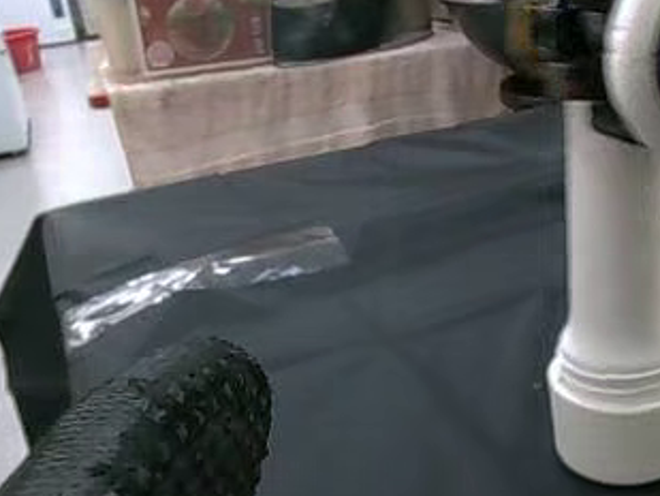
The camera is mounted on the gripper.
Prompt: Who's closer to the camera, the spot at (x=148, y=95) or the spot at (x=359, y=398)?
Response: the spot at (x=359, y=398)

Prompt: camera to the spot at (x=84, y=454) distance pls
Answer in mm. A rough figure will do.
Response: approximately 74 mm

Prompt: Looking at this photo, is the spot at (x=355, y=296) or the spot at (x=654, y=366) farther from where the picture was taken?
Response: the spot at (x=355, y=296)

